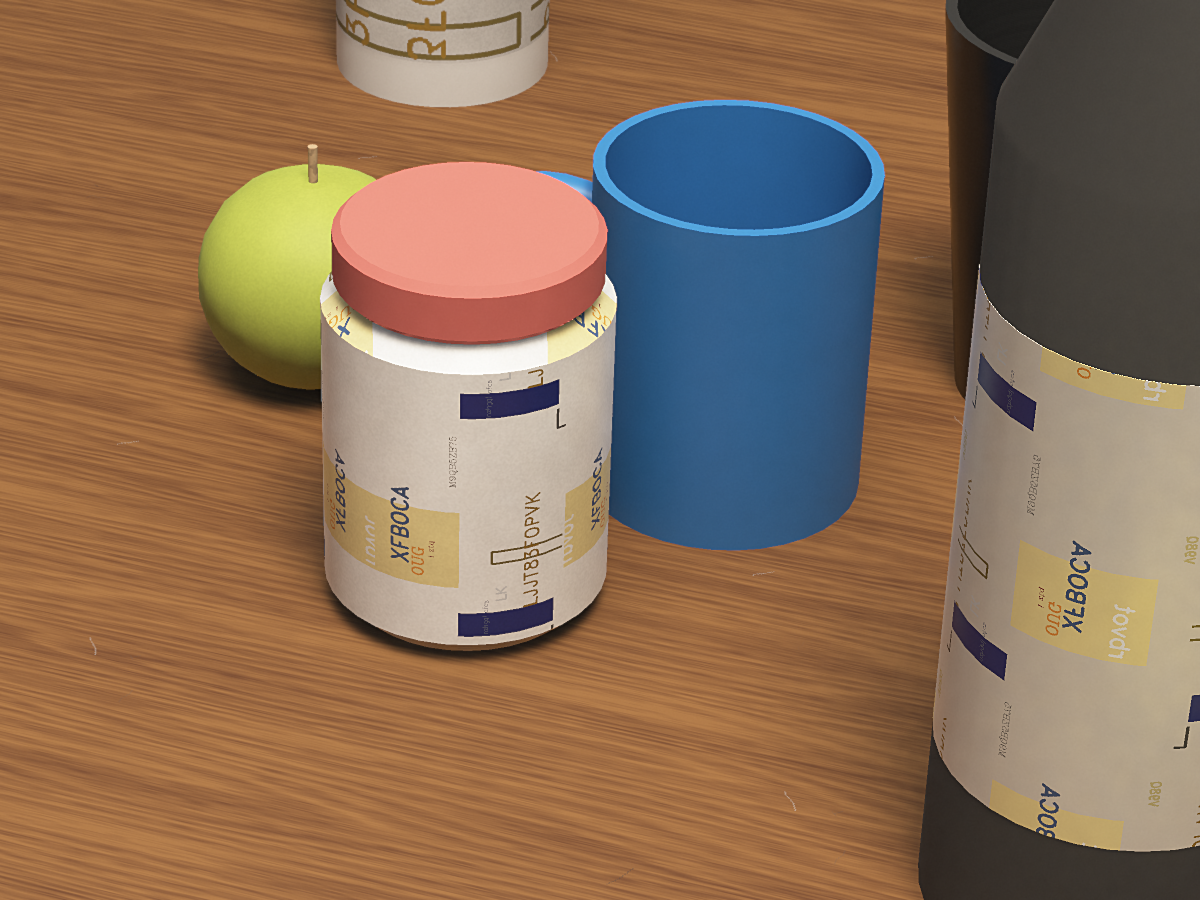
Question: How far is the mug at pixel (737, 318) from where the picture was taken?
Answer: around 0.810 m

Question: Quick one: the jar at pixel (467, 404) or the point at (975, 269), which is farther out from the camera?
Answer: the point at (975, 269)

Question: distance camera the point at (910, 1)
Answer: around 1.123 m

